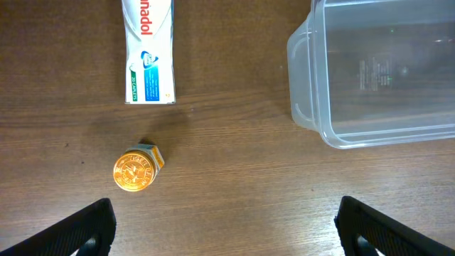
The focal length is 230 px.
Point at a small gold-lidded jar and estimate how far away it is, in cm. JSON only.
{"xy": [138, 166], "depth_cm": 22.0}
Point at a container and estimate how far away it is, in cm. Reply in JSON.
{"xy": [372, 47], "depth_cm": 28.4}
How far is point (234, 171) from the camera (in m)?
0.283
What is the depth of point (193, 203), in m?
0.281
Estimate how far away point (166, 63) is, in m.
0.235
